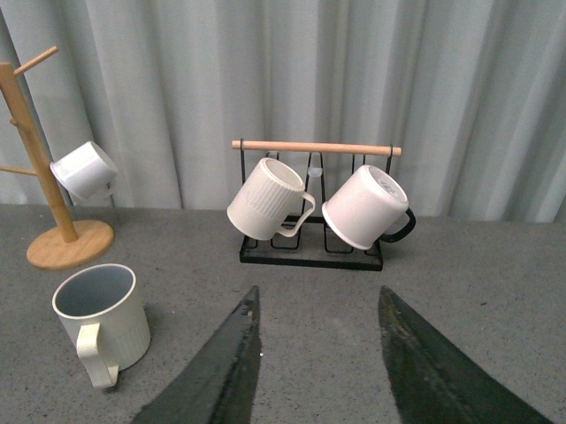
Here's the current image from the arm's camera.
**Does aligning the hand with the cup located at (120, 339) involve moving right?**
no

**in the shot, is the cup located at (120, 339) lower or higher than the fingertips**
lower

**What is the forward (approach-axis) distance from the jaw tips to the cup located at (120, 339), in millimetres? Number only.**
177

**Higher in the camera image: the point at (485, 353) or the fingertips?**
the fingertips

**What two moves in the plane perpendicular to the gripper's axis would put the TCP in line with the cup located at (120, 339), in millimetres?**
left: 180 / down: 227

